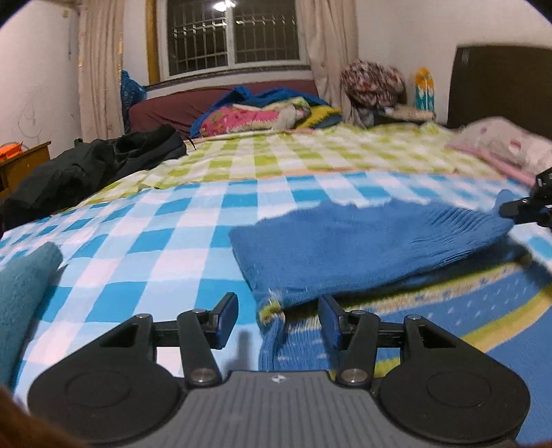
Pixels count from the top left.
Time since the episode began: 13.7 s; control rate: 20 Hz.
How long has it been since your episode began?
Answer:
It has been 13.7 s since the episode began.
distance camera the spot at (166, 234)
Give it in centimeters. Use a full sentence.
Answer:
The spot at (166, 234) sits 31.0 centimetres from the camera.
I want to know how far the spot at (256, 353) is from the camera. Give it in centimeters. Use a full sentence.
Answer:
The range from the camera to the spot at (256, 353) is 15.8 centimetres.
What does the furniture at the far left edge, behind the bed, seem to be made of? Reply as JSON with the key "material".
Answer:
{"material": "wood"}
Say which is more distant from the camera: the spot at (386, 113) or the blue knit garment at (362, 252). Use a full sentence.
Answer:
Of the spot at (386, 113) and the blue knit garment at (362, 252), the one with the larger depth is the spot at (386, 113).
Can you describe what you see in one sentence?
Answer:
A blue piece of clothing or cloth lies on a pale patterned bed in a bright room with a curtained window, with black gripper parts in the foreground.
